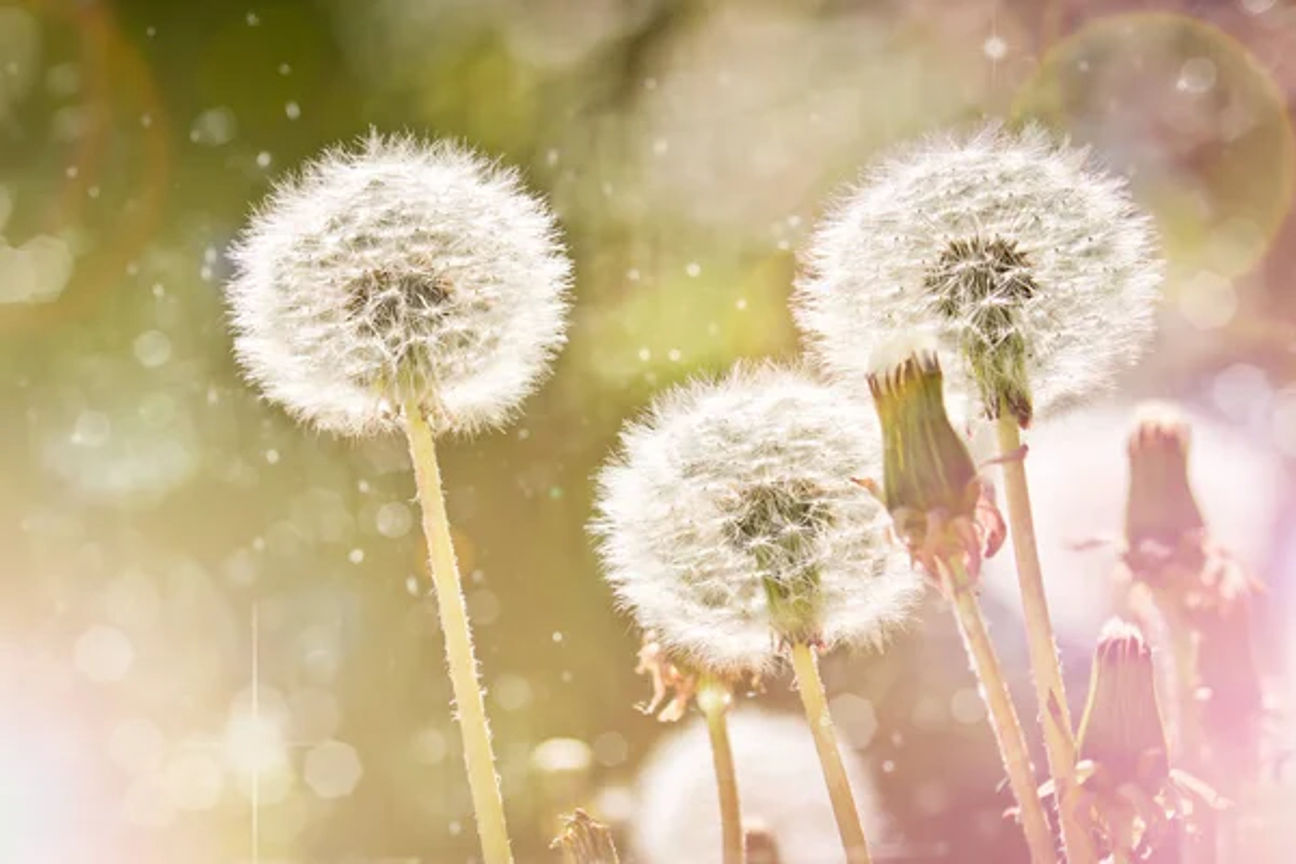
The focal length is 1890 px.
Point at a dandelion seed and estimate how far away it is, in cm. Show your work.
Location: (986, 268)
Edges: (808, 255), (1158, 281)
Size in the image = sqrt((1158 - 808)^2 + (281 - 255)^2) = 351 px
Physical size ≈ 4.5 cm
Distance = focal length * physical size / size in the image = 1890 * 4.5 / 351 = 24.2 cm
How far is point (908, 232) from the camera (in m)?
0.242
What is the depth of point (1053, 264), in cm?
23.9
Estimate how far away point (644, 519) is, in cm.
25.6
